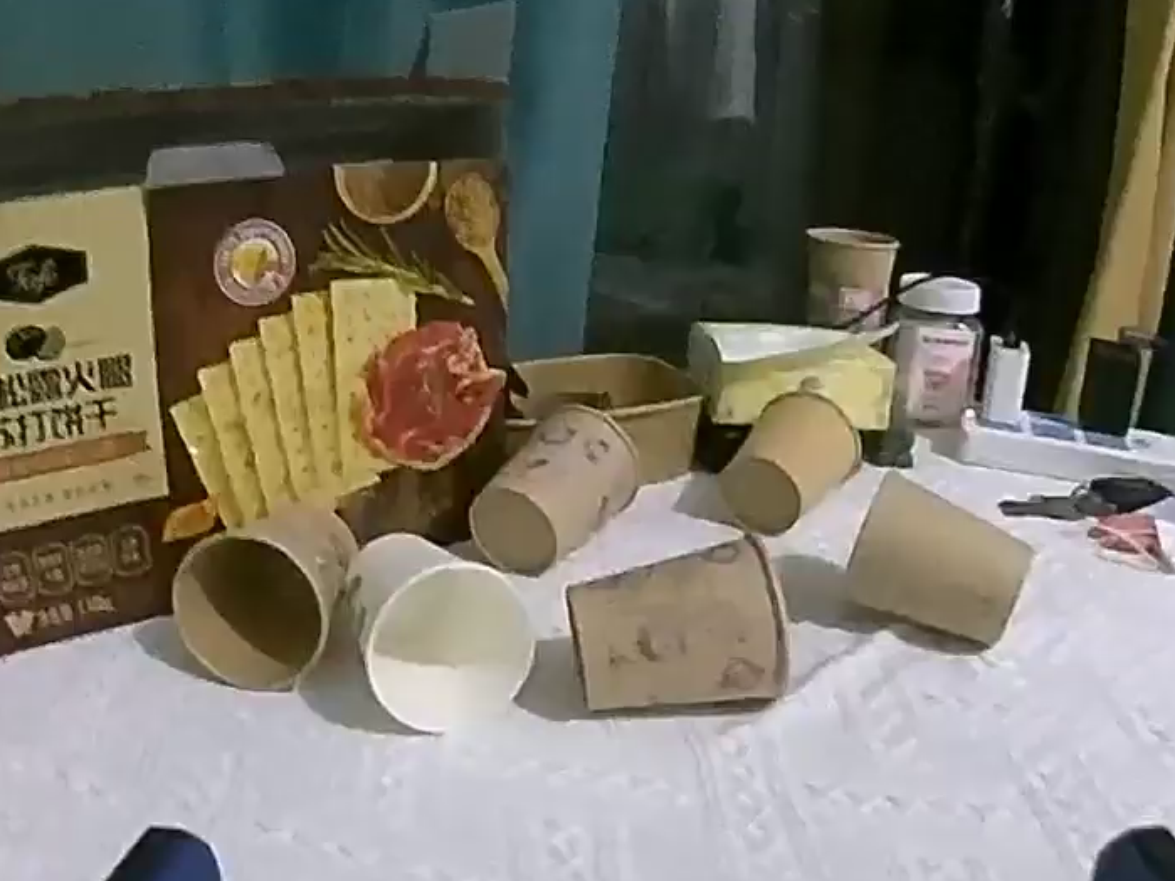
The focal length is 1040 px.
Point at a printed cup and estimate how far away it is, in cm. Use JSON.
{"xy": [686, 631], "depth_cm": 41.6}
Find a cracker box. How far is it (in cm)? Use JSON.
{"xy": [155, 318], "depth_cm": 42.9}
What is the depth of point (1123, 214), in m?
1.051
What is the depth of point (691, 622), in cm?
41.7
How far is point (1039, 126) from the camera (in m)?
1.173
